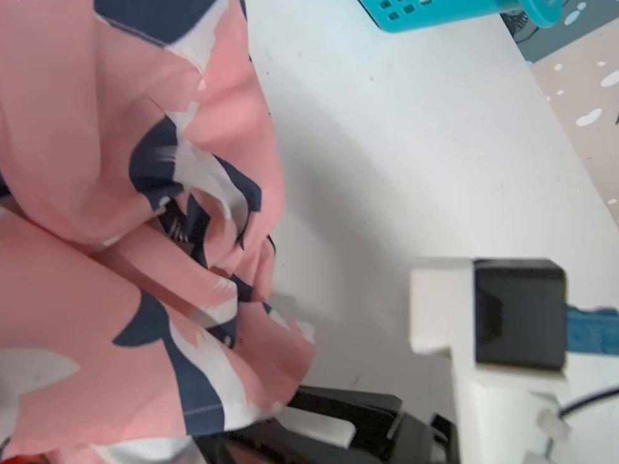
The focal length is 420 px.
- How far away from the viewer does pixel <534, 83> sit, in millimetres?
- About 552 millimetres.
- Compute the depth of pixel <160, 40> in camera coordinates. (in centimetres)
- About 15.7 centimetres.
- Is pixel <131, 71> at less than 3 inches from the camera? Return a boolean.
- False
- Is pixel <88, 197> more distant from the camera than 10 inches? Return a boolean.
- False
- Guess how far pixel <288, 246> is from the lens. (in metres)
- About 0.252 metres.
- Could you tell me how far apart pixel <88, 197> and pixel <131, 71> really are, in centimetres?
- About 5.1 centimetres.
